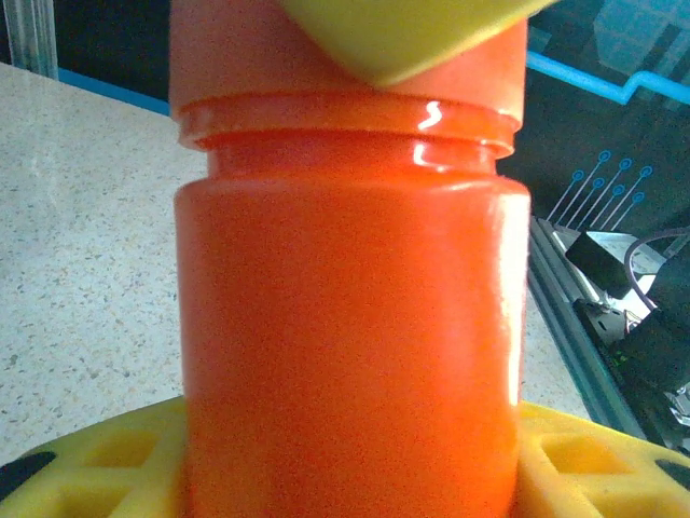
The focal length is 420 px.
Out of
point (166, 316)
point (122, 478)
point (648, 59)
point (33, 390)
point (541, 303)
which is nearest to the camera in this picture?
point (122, 478)

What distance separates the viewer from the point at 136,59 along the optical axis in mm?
575

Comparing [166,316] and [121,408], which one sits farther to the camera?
[166,316]

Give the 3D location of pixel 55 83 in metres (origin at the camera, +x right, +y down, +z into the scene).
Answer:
(-0.365, -0.220, 0.524)

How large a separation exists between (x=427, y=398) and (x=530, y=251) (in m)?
0.587

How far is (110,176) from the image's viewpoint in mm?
409

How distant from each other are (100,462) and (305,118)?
0.061m

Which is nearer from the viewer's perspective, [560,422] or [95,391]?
[560,422]

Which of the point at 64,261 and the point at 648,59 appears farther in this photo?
the point at 648,59

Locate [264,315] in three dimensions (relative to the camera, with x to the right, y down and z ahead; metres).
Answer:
(-0.009, 0.007, 0.049)

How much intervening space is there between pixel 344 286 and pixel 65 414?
0.247 m

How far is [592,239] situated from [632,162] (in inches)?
6.59

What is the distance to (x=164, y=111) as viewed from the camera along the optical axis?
58.8 centimetres

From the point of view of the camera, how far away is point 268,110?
4.9 centimetres

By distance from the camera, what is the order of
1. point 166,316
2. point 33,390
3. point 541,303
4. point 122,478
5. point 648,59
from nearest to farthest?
point 122,478, point 33,390, point 166,316, point 541,303, point 648,59

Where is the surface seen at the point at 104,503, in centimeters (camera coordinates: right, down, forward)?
(-3.2, 3.3, 5.6)

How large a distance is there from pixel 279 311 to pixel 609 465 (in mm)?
55

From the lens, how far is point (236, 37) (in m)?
0.048

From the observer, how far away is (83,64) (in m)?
0.581

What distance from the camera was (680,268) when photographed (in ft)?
1.156

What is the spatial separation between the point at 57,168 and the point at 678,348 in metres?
0.595

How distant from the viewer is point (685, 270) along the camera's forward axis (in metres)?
0.349

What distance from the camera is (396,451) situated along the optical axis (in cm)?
5.1
